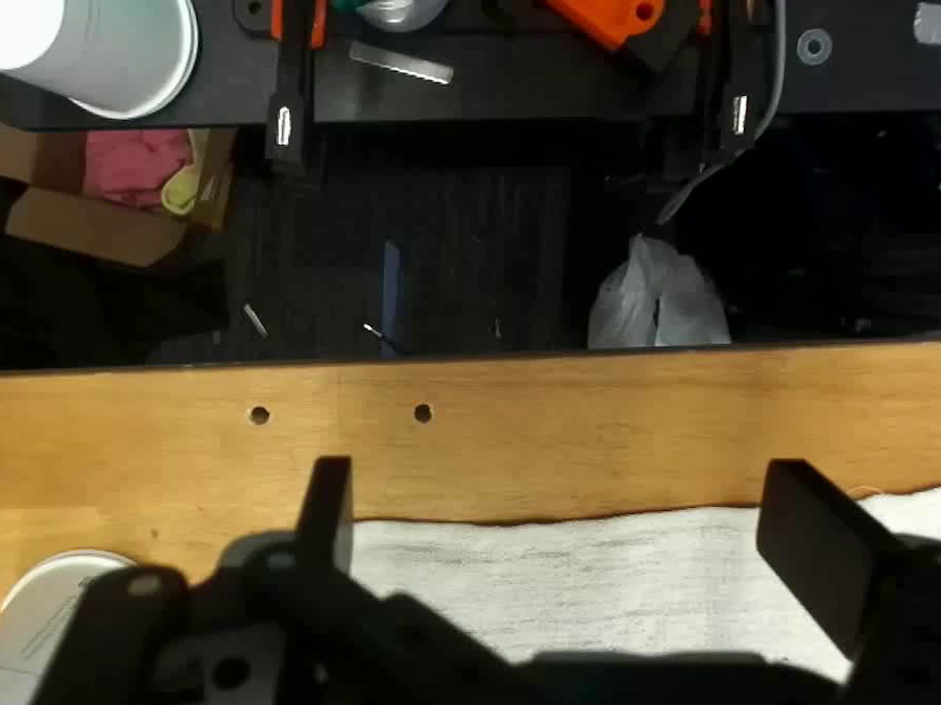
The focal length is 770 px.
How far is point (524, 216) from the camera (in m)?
1.247
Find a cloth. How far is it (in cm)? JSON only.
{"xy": [136, 157], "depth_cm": 116.4}
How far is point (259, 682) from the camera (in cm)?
11.6
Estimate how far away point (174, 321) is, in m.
1.212
